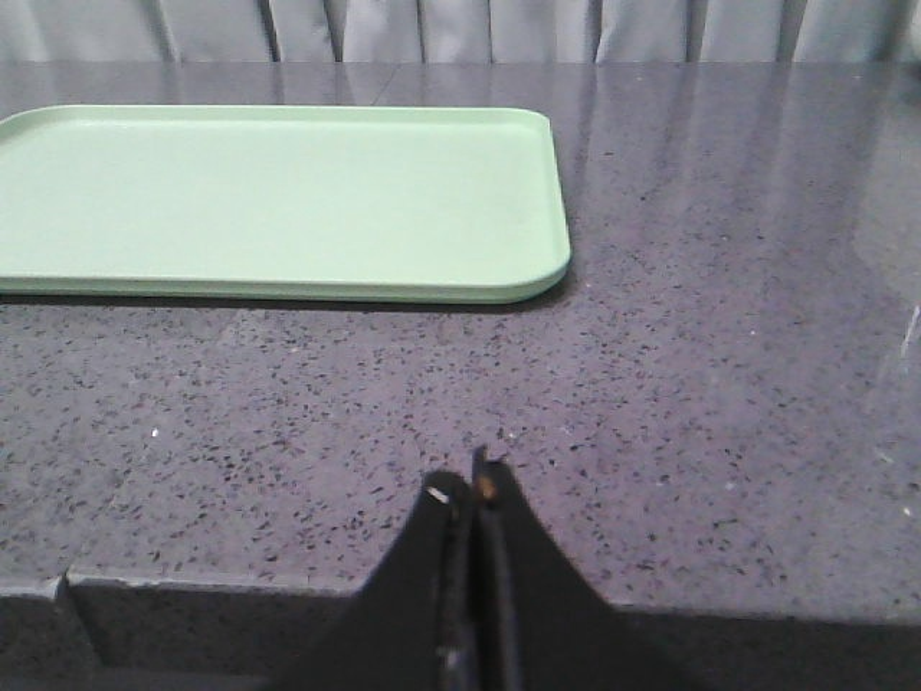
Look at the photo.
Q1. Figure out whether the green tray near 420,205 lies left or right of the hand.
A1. In the photo, the green tray near 420,205 is found to the left of the gripper.

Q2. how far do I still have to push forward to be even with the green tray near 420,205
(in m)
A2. The forward offset of the green tray near 420,205 from the gripper's fingertips along the gripper's pointing direction is 0.29 m.

